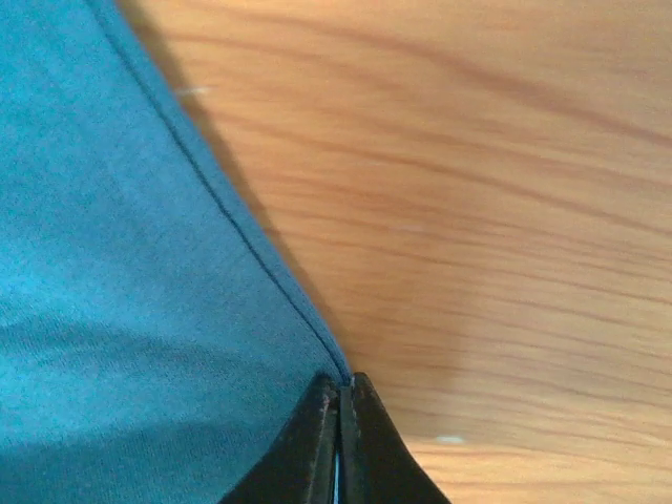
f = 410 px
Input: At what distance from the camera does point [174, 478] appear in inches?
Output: Around 3.8 in
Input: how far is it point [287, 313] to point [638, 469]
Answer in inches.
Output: Around 3.7 in
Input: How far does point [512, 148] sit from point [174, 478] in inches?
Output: Around 4.2 in
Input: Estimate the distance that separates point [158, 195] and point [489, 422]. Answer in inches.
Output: Around 3.5 in
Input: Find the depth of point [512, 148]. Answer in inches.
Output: Around 3.2 in
